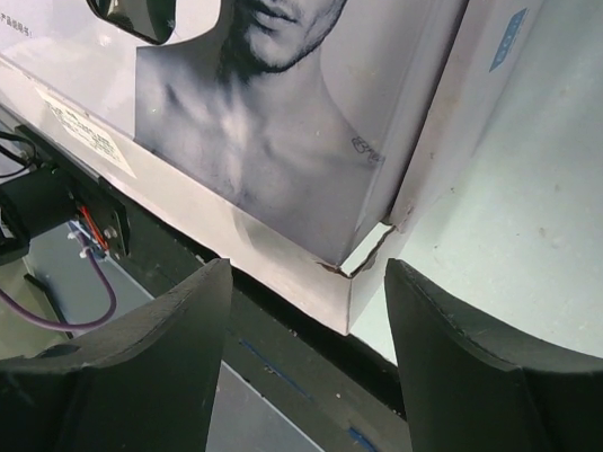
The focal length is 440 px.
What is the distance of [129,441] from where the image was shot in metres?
0.073

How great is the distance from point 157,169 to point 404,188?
0.096 m

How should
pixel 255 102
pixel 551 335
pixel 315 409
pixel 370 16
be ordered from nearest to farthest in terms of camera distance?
pixel 370 16, pixel 255 102, pixel 551 335, pixel 315 409

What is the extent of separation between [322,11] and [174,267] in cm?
35.9

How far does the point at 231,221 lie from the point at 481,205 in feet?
0.351

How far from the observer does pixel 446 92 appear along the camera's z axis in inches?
4.60

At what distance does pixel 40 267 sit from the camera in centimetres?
79.2

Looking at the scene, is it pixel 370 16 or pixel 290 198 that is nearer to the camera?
pixel 370 16

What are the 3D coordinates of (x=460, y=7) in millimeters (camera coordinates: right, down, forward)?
(36, -50, 103)

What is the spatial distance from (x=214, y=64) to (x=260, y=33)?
21 millimetres

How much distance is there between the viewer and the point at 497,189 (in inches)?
7.32

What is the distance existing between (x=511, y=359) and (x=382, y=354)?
231 millimetres

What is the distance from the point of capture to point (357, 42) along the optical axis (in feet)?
0.349

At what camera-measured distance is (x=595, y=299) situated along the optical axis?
17.9 cm

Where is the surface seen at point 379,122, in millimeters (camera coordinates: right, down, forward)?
(19, -25, 111)

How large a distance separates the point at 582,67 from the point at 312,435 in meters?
0.356

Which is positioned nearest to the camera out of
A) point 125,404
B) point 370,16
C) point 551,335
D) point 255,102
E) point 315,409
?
point 125,404

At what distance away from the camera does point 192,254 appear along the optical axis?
397 millimetres

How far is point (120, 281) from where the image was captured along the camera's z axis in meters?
0.552

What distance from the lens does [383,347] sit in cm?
28.8

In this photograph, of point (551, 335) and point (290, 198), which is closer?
point (290, 198)

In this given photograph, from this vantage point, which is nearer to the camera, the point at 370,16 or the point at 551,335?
the point at 370,16

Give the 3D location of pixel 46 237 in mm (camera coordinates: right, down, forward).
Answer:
(-378, 17, 680)
